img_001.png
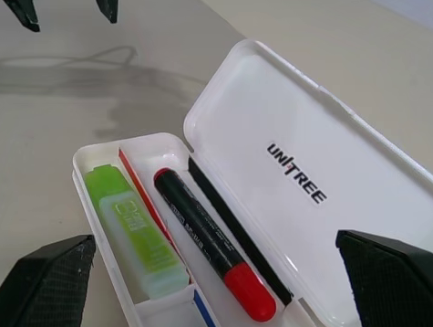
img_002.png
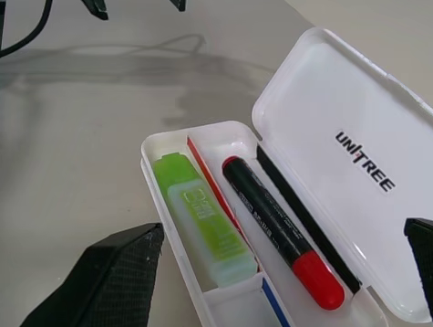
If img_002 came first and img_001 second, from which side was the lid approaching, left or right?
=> Right.
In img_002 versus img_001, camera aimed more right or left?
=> Left.
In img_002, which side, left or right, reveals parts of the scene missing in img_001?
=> Left.
